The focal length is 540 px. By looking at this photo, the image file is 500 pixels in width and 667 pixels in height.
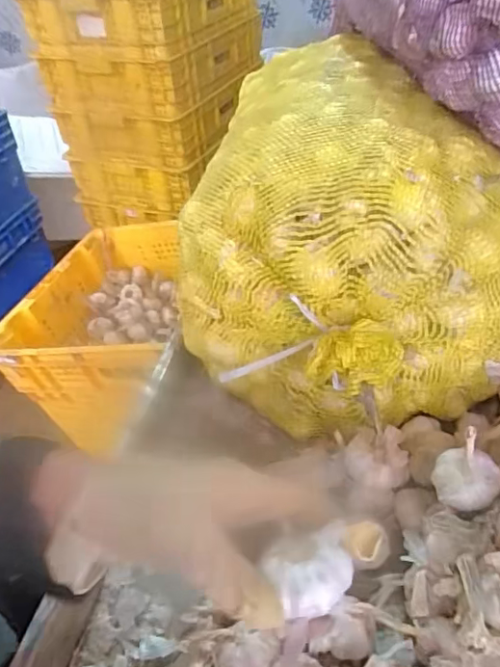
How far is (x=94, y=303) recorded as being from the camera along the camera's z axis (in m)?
1.088

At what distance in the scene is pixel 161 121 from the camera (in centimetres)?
132.4

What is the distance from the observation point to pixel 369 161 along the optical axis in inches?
16.83

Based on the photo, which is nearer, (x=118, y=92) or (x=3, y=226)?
(x=118, y=92)

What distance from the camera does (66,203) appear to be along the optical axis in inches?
83.26

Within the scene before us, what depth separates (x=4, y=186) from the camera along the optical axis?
179.3cm

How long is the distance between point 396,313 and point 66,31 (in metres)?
1.292

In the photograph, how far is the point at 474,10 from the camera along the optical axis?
40.0cm

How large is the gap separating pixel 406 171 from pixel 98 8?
117.5 centimetres

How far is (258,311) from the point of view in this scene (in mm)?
469

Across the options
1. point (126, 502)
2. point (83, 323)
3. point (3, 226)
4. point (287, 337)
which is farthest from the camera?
point (3, 226)

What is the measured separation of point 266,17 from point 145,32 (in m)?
1.509

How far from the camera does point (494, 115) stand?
44.7 centimetres

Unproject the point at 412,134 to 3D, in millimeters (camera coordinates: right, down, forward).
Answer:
(136, -166, 442)

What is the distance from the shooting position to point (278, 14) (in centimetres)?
248.1

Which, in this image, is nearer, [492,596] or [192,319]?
[492,596]

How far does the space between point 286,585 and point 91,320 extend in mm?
894

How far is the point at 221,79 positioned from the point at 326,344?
4.248 ft

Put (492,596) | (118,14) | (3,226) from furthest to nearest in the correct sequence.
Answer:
1. (3,226)
2. (118,14)
3. (492,596)

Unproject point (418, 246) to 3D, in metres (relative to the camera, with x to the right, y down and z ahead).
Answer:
(0.134, -0.069, 0.421)

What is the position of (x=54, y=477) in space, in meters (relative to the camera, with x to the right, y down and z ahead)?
(-0.100, 0.074, 0.280)

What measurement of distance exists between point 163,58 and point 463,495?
119.7 centimetres

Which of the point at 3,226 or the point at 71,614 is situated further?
the point at 3,226
